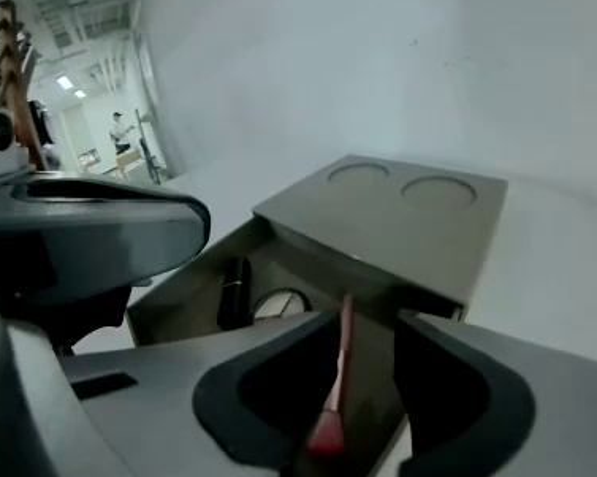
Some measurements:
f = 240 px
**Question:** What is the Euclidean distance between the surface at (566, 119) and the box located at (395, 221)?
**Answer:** 12.3 inches

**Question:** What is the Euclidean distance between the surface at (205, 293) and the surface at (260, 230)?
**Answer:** 3.6 inches

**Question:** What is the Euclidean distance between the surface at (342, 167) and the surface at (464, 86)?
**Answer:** 9.6 inches

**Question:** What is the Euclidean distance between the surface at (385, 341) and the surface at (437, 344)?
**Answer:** 4.3 inches

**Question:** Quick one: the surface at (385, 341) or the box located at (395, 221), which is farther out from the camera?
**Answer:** The box located at (395, 221)

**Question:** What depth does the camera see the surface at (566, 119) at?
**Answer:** 6.5 inches

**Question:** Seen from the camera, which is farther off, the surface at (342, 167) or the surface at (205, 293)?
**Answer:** The surface at (342, 167)

